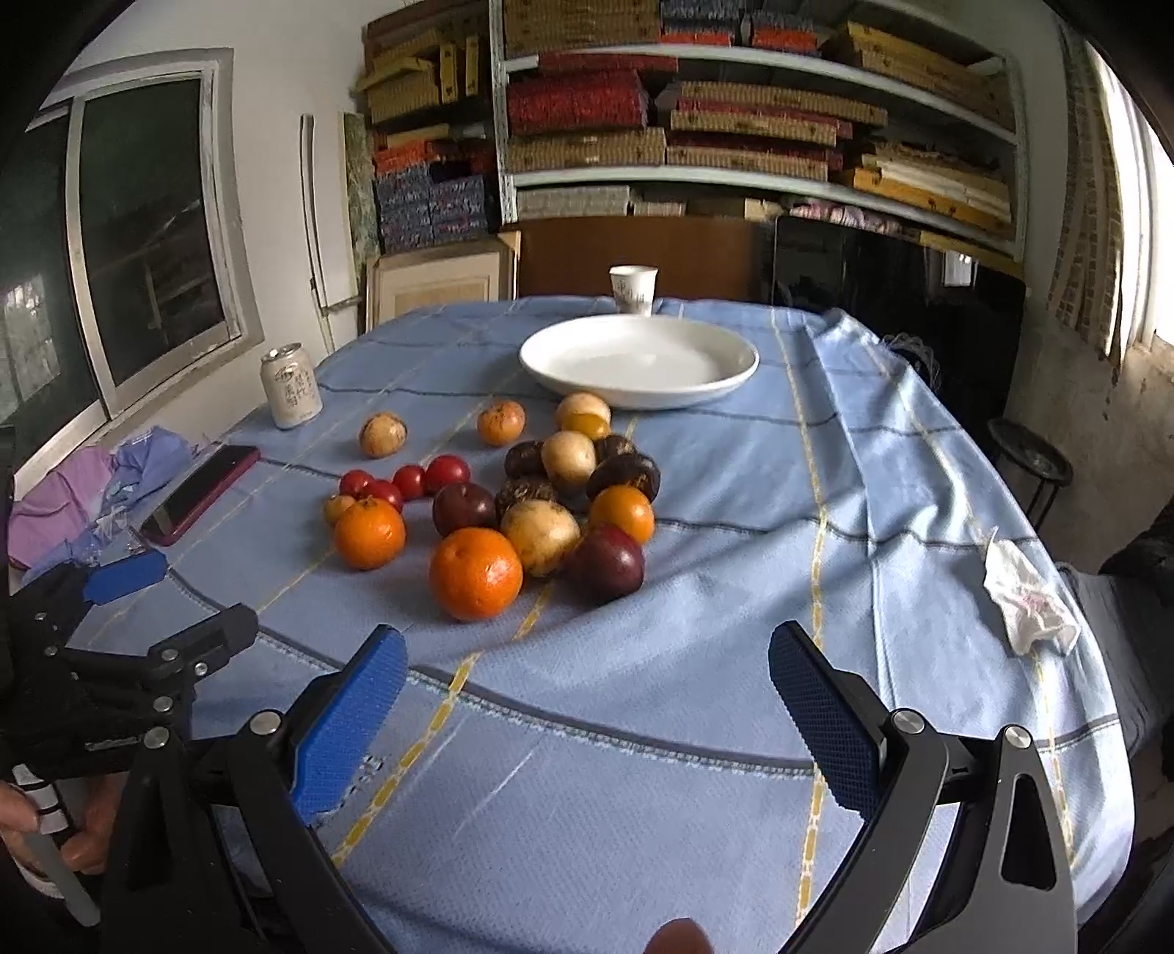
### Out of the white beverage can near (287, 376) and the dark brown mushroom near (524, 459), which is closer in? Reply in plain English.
The dark brown mushroom is nearer the lens.

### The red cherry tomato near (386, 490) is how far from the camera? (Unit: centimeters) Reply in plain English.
Maybe 29.6 centimetres.

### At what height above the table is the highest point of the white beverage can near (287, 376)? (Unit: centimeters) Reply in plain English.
It reaches 5.7 centimetres.

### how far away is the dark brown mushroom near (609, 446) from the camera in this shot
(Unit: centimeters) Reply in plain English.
I'd estimate 31.4 centimetres.

